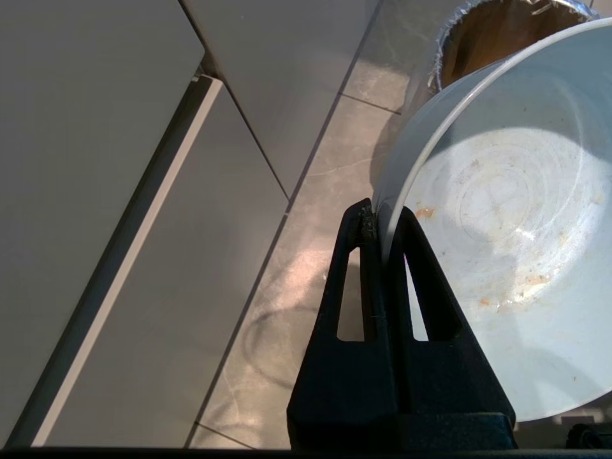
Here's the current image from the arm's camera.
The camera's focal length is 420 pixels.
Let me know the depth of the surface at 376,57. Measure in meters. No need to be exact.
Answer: Approximately 0.78 m.
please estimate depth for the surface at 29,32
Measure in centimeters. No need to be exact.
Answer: 17 cm or so.
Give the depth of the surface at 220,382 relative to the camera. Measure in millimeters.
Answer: It's about 679 mm away.
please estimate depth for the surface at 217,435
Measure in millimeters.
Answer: Estimated at 644 mm.
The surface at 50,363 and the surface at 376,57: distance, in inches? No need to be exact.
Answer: Around 28 in, point to point.
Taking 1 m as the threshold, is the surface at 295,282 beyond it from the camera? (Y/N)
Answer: N
